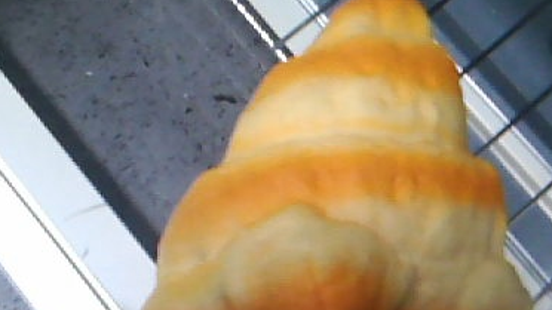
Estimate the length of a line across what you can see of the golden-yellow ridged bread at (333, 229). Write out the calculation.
True size: about 6.2 cm
Edges: (166, 233), (505, 225)
Apparent size = sqrt((505 - 166)^2 + (233 - 225)^2) = 339 px
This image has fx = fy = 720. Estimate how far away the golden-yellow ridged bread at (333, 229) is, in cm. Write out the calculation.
Distance = focal length * true size / apparent size = 720 * 6.2 / 339 = 13.2 cm
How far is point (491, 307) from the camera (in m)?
0.12
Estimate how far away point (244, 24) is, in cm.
31.6
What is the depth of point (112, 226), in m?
0.25
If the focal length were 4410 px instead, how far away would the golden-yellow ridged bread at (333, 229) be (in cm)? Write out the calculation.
Distance = focal length * true size / apparent size = 4410 * 6.2 / 339 = 80.7 cm
